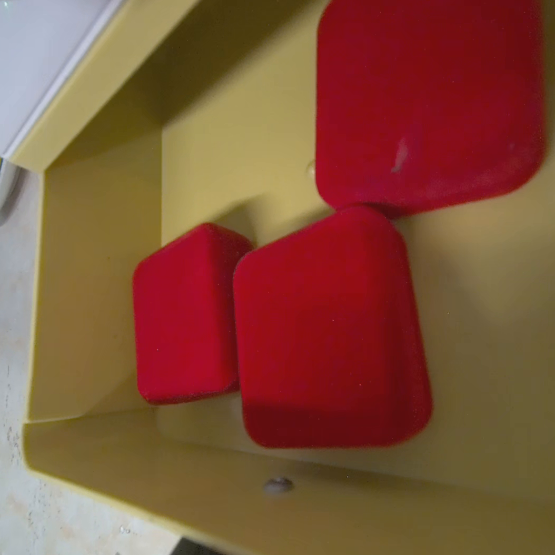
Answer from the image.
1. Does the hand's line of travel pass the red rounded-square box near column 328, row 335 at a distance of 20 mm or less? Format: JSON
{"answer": false}
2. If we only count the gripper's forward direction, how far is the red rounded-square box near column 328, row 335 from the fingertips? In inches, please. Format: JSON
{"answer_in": 0.6}
